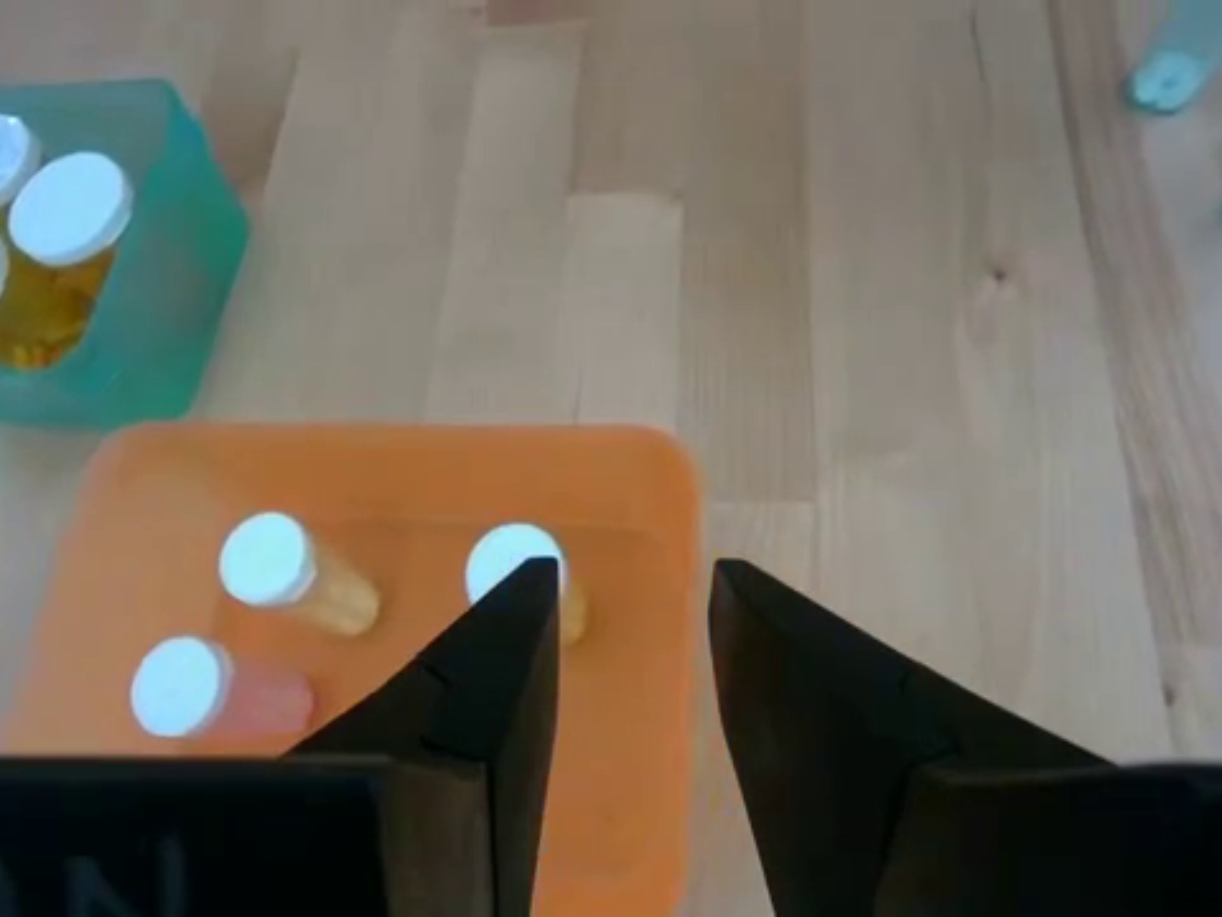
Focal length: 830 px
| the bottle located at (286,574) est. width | 2.2 centimeters |
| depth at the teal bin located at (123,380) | 29.8 centimeters |
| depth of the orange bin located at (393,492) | 27.9 centimeters |
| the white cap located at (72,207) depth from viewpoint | 29.7 centimeters |
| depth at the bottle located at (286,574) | 23.0 centimeters |
